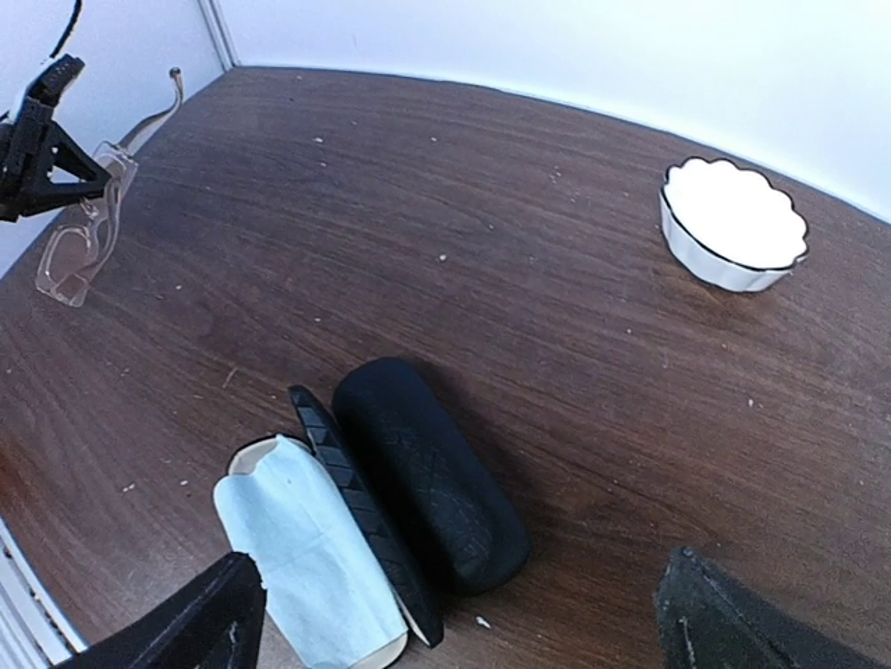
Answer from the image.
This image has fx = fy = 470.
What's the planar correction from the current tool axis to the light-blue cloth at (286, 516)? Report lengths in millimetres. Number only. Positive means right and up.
-102, -118
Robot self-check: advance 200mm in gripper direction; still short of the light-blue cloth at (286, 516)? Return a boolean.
false
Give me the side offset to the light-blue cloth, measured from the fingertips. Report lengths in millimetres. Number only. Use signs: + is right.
-102
